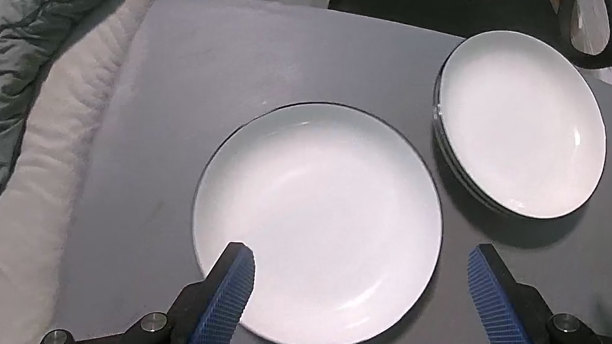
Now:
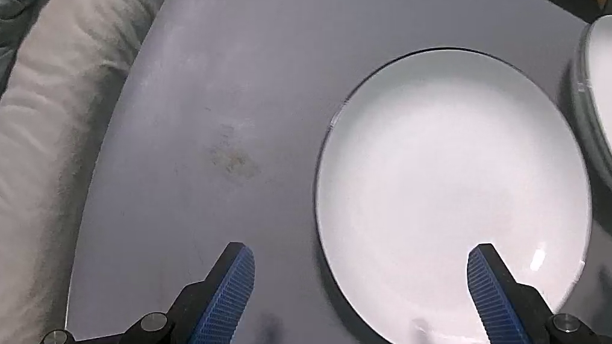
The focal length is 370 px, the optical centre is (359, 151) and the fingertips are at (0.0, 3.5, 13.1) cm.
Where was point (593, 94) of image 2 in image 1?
[446, 119]
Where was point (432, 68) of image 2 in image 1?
[285, 123]
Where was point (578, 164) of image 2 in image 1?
[429, 184]
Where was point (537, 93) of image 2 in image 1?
[382, 127]
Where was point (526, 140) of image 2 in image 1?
[381, 168]
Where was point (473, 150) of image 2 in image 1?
[333, 181]
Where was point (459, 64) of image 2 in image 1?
[308, 115]
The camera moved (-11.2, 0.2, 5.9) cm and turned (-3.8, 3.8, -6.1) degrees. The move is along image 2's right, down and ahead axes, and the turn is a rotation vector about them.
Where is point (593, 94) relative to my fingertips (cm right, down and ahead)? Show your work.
Same point in image 1: (446, 119)
Lens distortion: too large to triangulate
Depth by eye ≈ 21.6 cm
Right of the camera ≈ 16.2 cm
Down from the camera ≈ -3.9 cm
Offset = (right, down, depth) - fingertips = (16.2, -3.9, 21.6) - (0.0, 3.5, 13.1) = (16.2, -7.4, 8.5) cm
Between the fingers? no
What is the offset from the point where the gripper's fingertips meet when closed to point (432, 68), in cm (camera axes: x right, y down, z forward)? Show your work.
Same point in image 1: (285, 123)
Lens distortion: small
Without the rotation = (285, 123) rotated by (3.8, -3.8, 6.1) degrees = (263, 88)
Disparity in x = 263 - 432 = -169 px
Pixels from centre = 263 - 359 = -96 px
Depth = (focal length × move right - pixels from centre × move ahead) / disparity = (370 × (-11.2) - (-96) × 5.9) / (-169) = (-4144 - (-566.4)) / (-169) = -3577.6 / (-169) = 21.2 cm
Right of the camera ≈ 4.3 cm
Down from the camera ≈ -4.8 cm
Offset = (right, down, depth) - fingertips = (4.3, -4.8, 21.2) - (0.0, 3.5, 13.1) = (4.3, -8.3, 8.1) cm
Between the fingers? no
